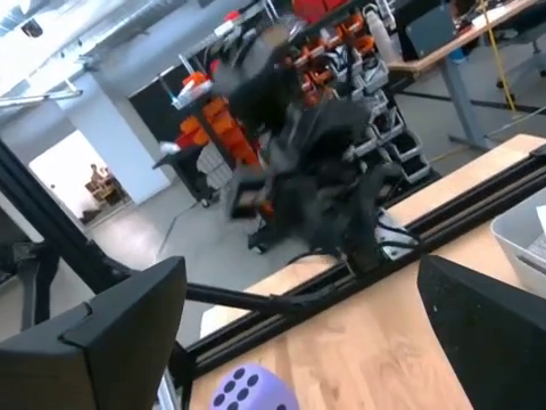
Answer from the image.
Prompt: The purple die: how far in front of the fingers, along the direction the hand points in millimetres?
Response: About 225 mm

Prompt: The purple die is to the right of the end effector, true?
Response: No

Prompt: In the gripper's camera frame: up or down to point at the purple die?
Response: Down

